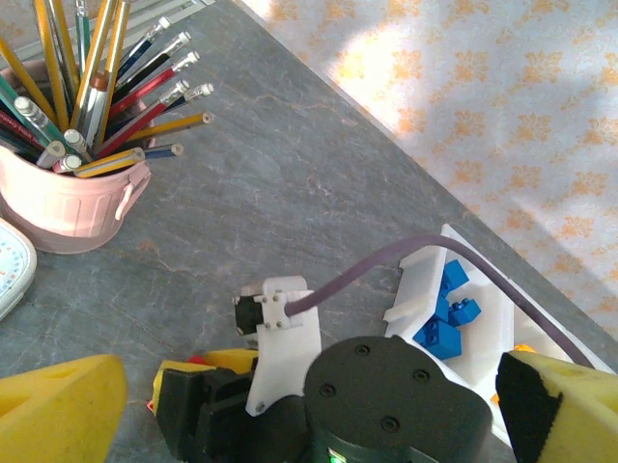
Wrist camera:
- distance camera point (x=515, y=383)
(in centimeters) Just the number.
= 8.6
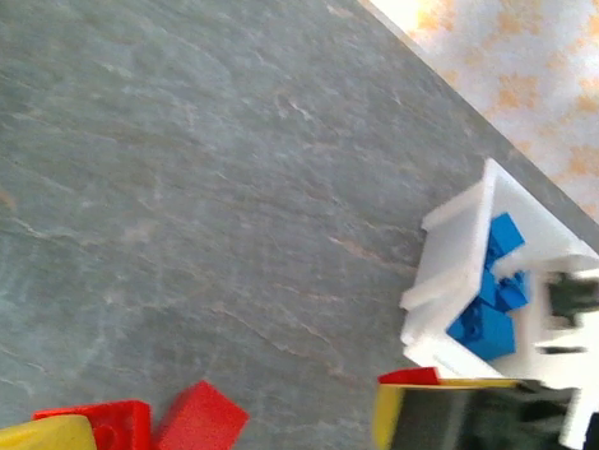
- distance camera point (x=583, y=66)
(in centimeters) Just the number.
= 56.9
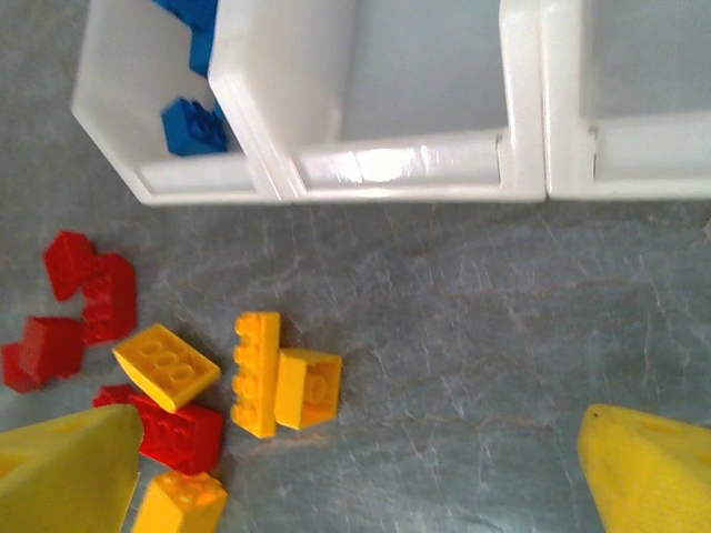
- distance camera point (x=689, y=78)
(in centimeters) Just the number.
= 16.4
